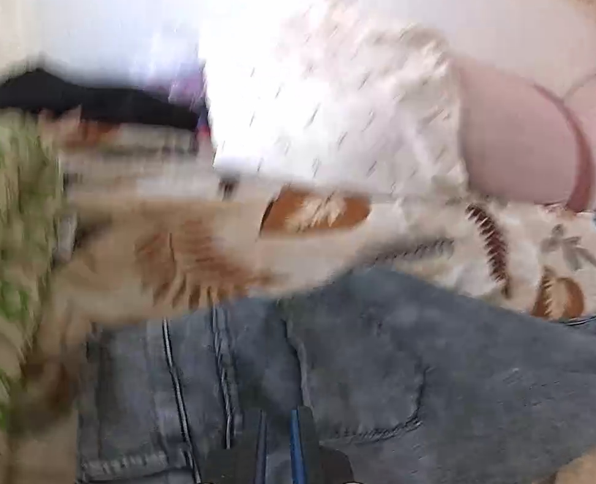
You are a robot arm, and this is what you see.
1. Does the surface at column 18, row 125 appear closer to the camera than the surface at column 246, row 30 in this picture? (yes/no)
Yes
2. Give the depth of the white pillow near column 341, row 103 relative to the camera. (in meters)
~0.470 meters
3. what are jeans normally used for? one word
Wearing
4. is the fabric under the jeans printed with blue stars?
No, brown and orange leaves
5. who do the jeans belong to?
Can't tell from the photo
